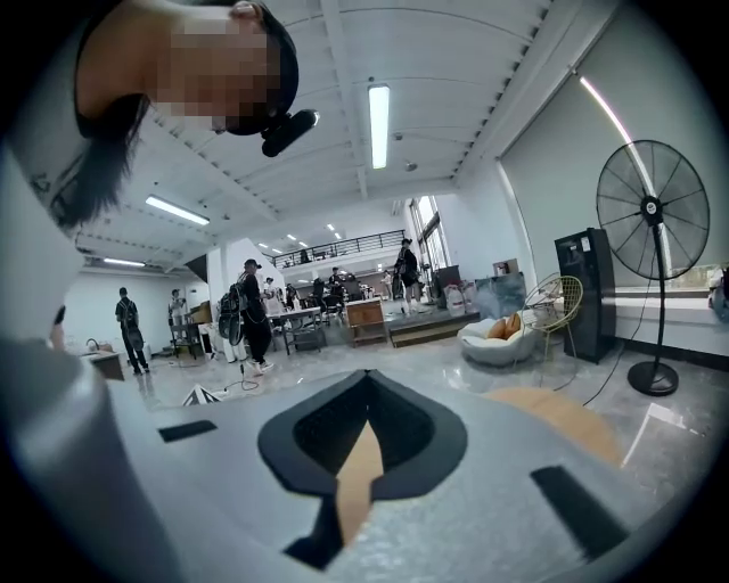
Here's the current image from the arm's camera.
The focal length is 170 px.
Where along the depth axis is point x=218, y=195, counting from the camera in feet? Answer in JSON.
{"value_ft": 7.0}
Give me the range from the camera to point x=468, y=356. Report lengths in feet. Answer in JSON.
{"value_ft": 5.4}
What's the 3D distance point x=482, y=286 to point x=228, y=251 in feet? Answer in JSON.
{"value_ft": 17.3}
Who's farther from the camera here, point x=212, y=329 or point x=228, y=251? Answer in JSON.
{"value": "point x=228, y=251"}
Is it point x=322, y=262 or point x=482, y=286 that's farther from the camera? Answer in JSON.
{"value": "point x=322, y=262"}
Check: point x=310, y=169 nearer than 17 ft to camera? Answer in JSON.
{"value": true}
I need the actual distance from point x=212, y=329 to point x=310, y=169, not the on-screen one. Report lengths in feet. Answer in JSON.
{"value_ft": 12.2}
